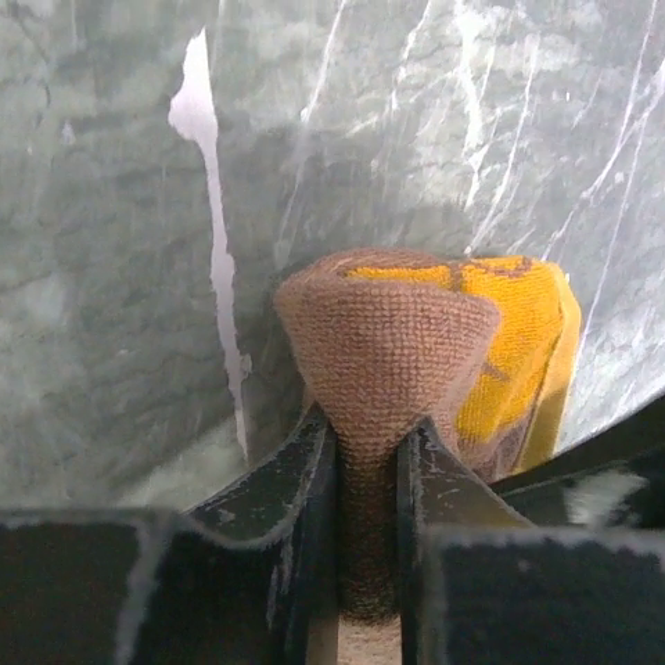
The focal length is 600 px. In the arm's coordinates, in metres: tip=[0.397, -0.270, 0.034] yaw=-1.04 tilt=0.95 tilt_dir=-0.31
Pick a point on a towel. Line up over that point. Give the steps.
Towel: pixel (435, 338)
Spot straight below the gripper: (310, 376)
Gap right in the picture ≈ -0.001 m
Gap up in the picture ≈ 0.022 m
Picture right, in the arm's axes = (cos(yaw), sin(yaw)) = (cos(-1.04), sin(-1.04)) = (0.506, -0.862)
Picture up, in the arm's axes = (-sin(yaw), cos(yaw)) = (0.862, 0.506)
Move = gap right × picture right + gap up × picture up = -0.001 × (0.506, -0.862) + 0.022 × (0.862, 0.506) = (0.018, 0.012) m
Target = tip + move = (0.397, -0.270) + (0.018, 0.012) = (0.415, -0.258) m
Length of the move = √(0.018² + 0.012²) = 0.022 m
Already lined up (within 0.02 m)? 0.022 ≥ 0.02, so no
